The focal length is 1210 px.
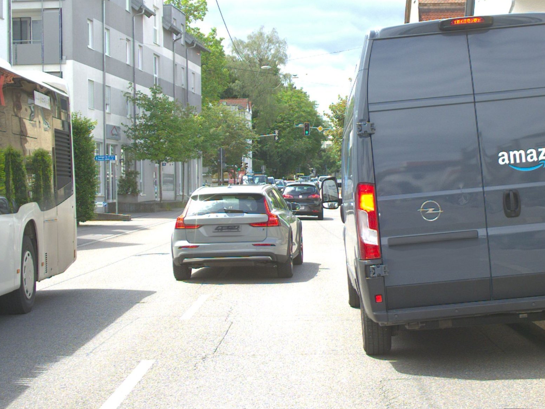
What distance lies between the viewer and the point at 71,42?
180 feet

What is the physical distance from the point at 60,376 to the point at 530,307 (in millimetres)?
3676

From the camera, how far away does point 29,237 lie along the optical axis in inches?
550

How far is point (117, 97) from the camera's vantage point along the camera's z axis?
61.2 m

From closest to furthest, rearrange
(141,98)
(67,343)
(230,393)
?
(230,393), (67,343), (141,98)

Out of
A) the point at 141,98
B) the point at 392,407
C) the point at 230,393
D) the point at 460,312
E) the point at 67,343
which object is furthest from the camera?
the point at 141,98

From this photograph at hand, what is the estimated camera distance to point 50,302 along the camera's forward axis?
1514 centimetres

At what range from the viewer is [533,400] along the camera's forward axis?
8.21 m

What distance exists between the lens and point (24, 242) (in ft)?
44.8

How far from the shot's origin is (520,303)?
9.37 meters

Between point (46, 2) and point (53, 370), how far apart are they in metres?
47.2

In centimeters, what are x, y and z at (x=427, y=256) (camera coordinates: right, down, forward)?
(122, 41, 944)

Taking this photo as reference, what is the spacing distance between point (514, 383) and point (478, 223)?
126 centimetres

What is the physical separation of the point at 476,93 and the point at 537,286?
1569 millimetres

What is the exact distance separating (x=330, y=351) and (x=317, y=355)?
0.22m

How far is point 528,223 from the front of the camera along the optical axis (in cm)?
939

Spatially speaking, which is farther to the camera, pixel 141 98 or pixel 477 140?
pixel 141 98

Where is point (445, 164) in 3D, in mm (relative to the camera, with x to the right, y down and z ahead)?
(1348, -310, 9397)

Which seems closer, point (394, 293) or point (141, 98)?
point (394, 293)

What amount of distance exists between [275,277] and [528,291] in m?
10.0

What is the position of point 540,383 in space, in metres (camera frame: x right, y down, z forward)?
(1.98, 1.31, 8.90)

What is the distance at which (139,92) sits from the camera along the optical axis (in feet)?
215

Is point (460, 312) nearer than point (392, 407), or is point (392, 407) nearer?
point (392, 407)
